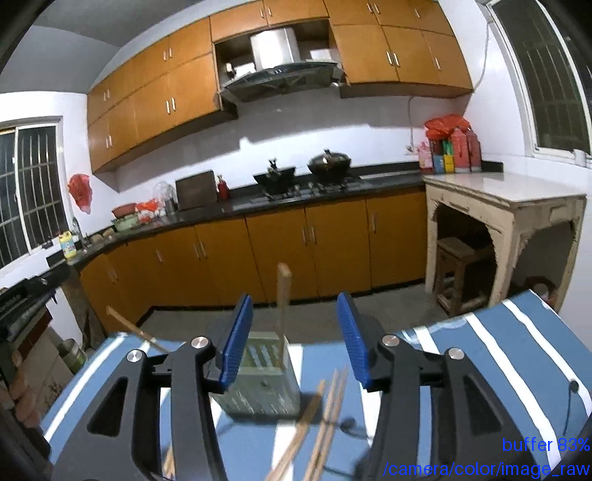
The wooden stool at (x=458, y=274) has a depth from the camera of 0.97 metres.
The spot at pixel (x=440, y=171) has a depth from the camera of 1.57 metres.
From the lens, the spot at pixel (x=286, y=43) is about 1.24 metres away.
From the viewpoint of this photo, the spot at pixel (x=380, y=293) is 1.56 metres away.
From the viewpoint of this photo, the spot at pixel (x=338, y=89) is 1.61 metres away.
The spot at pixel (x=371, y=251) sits 1.46 metres from the camera.
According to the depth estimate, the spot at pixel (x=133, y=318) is 1.49 metres from the camera.
